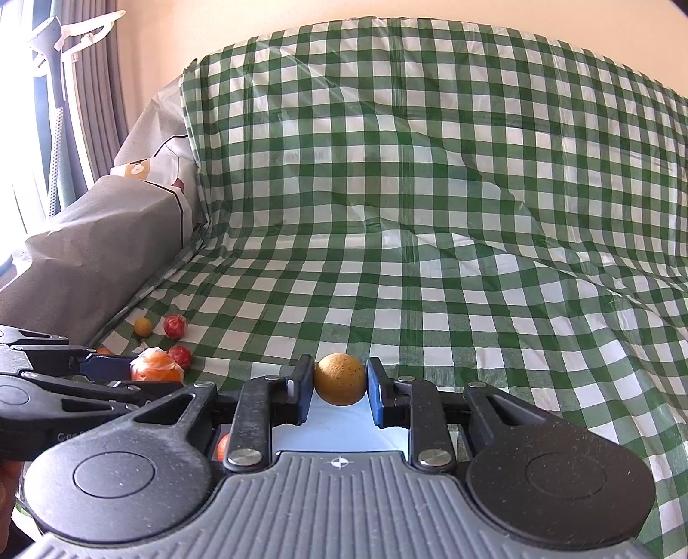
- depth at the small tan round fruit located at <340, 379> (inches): 5
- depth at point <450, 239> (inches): 20
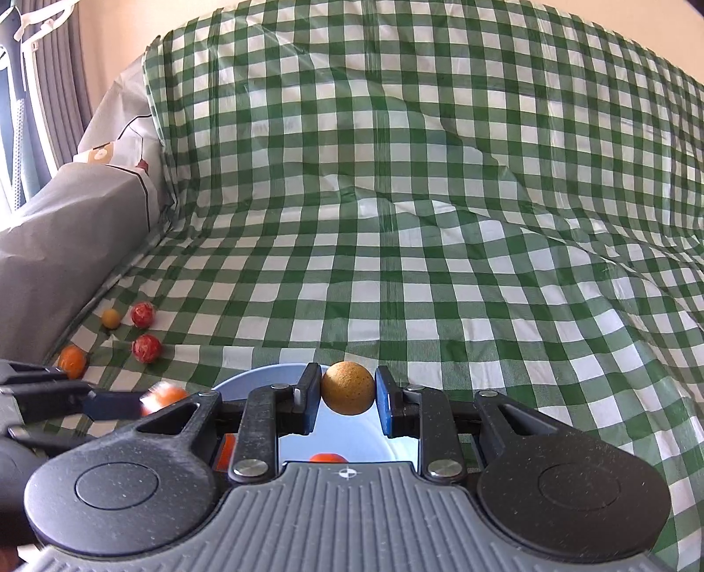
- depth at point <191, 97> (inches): 20
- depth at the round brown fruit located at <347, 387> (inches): 5
